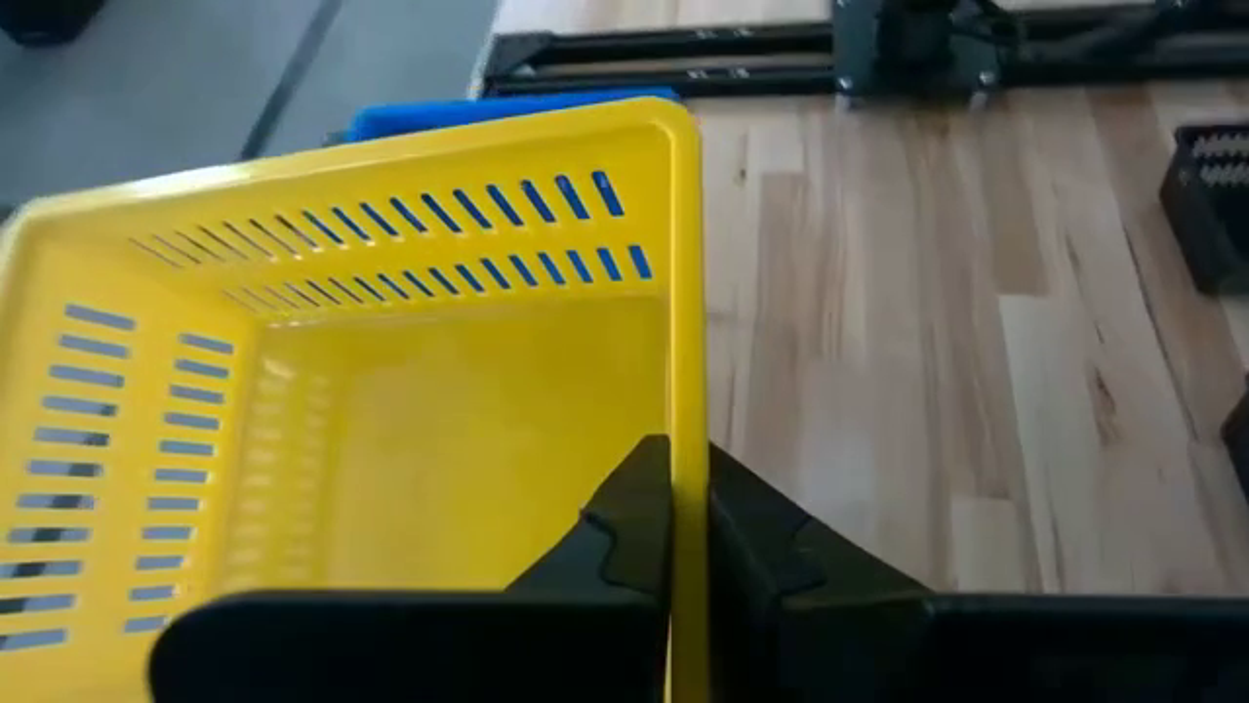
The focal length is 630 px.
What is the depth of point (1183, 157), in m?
0.43
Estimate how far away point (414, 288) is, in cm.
18.0
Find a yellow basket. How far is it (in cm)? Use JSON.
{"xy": [354, 342], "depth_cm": 19.7}
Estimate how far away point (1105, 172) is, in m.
0.48
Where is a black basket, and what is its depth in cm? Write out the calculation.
Position in the image: (1203, 194)
Edges: (1204, 125), (1204, 291)
Span in the image = 291 - 125 = 166 px
True span ~ 11.5 cm
Depth = focal length * true span / span in the image = 630 * 11.5 / 166 = 43.6 cm
